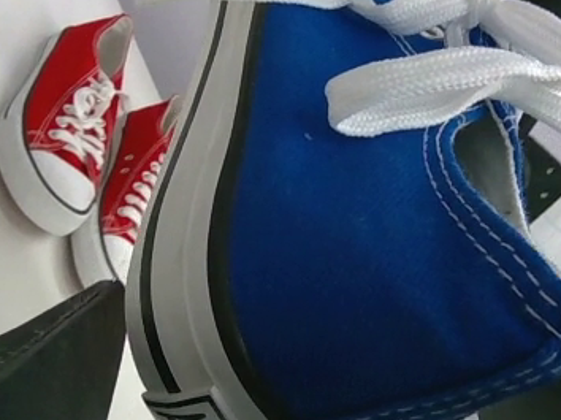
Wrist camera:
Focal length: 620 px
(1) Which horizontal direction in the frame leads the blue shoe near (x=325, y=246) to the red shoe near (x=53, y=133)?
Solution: Left.
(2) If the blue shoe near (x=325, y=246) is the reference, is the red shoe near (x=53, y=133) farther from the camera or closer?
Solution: Farther.
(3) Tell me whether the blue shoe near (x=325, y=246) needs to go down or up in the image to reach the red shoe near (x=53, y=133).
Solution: Up.
